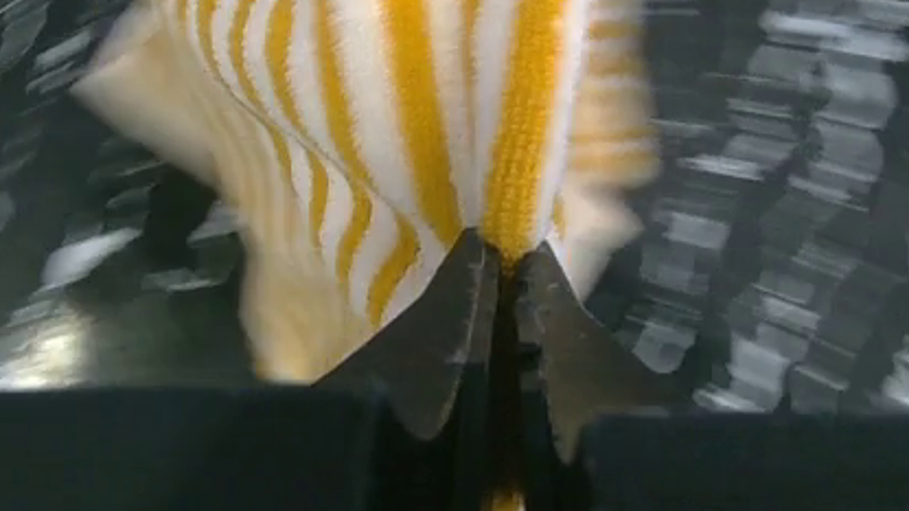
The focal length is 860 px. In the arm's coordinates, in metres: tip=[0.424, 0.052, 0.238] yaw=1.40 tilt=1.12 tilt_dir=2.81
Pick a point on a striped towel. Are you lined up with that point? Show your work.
Striped towel: at (380, 33)
Spot straight below the gripper: (511, 261)
Error right in the image ≈ -0.027 m
Error up in the image ≈ 0.037 m
Image right, in the arm's axes = (cos(yaw), sin(yaw)) = (cos(1.40), sin(1.40)) = (0.170, 0.985)
Image up, in the arm's axes = (-sin(yaw), cos(yaw)) = (-0.985, 0.170)
Move = error right × image right + error up × image up = -0.027 × (0.170, 0.985) + 0.037 × (-0.985, 0.170) = (-0.041, -0.020) m
Goal = tip + move = (0.424, 0.052) + (-0.041, -0.020) = (0.383, 0.032) m
Length of the move = √((-0.041)² + (-0.020)²) = 0.046 m
Lined up (within 0.02 m)? 0.046 ≥ 0.02, so no
